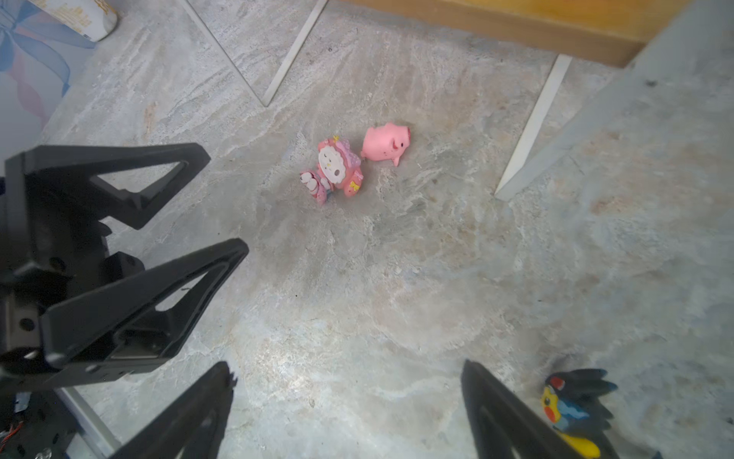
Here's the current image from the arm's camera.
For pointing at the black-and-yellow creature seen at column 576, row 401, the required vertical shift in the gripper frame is down.
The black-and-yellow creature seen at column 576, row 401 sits 6.7 in from the gripper's fingertips.
